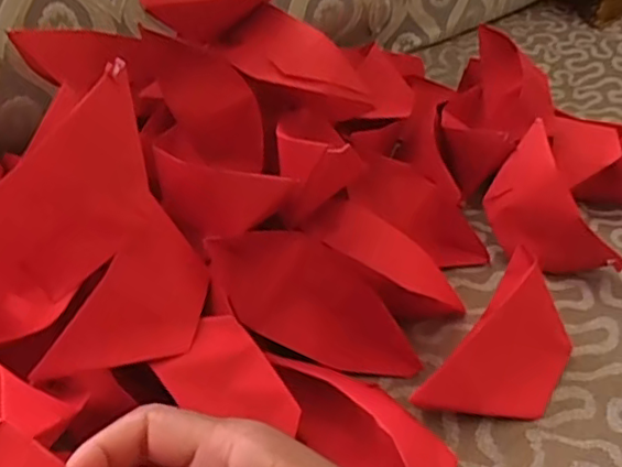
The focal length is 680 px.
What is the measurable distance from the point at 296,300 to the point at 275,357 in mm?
52

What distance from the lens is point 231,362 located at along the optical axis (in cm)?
40.6

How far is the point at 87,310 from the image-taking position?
1.199 ft

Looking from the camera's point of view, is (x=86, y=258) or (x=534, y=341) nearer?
(x=86, y=258)

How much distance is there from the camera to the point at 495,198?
57.2 centimetres

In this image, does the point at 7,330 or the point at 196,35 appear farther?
the point at 196,35

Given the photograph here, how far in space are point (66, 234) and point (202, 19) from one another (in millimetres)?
204

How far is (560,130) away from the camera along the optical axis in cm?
64.3

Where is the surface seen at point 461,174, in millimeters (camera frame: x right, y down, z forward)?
(140, -55, 637)

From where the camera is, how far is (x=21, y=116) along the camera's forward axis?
23.41 inches

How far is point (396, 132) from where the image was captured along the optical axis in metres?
0.73

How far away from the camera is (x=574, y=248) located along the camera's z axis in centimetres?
54.5

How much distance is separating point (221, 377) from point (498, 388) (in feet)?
0.59

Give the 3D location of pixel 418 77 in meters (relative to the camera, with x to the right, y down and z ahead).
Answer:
(0.117, -0.168, 0.739)

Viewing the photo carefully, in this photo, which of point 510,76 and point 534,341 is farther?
point 510,76

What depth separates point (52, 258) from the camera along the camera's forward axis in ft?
1.21

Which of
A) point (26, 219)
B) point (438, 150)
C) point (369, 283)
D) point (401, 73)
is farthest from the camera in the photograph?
point (401, 73)

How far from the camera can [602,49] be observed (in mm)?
901

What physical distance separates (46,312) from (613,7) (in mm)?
862

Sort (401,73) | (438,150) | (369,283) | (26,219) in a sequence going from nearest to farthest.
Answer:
1. (26,219)
2. (369,283)
3. (438,150)
4. (401,73)

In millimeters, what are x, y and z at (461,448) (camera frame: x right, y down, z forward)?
(93, 133, 423)

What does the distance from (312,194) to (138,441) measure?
21.6 cm

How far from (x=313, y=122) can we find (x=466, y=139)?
0.15 metres
